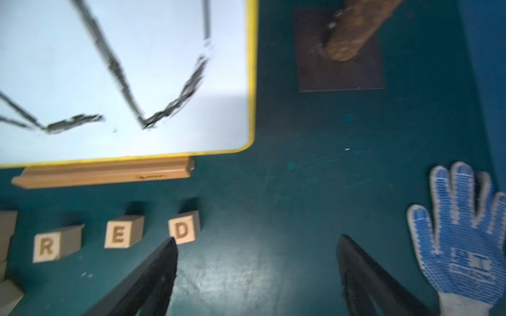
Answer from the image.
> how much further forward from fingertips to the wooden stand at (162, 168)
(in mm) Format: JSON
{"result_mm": 118}
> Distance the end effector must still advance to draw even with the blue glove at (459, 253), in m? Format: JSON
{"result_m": 0.115}
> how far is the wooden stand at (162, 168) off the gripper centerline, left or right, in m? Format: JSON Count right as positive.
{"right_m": -0.108}
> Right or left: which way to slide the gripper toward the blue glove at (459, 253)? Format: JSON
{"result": "right"}
